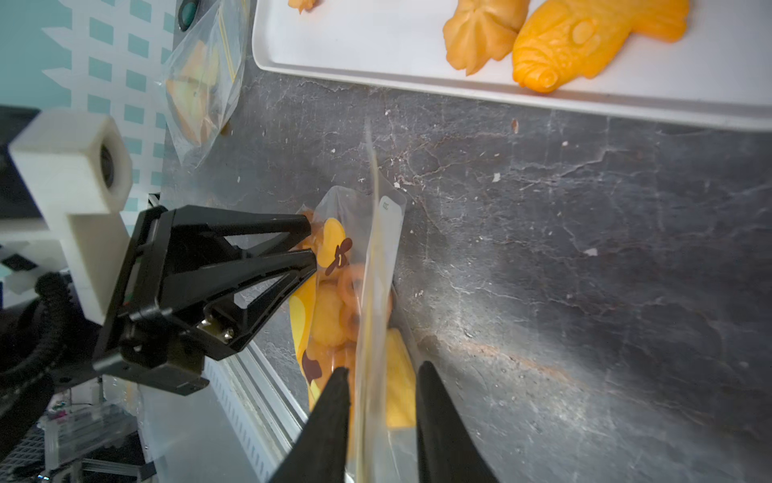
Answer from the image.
In the plane at right angles to the fingers, the tool must move to align with the fish-shaped cookie at pixel (572, 37) by 78 millimeters right and 105 millimeters up.
In the plane at right angles to the fingers, the tool must move to align with the white tray at pixel (666, 93) by 110 millimeters right and 87 millimeters up.
In the pointing direction, the distance still to close between the jaws and the fish-shaped cookie at pixel (572, 37) is 70 millimeters.
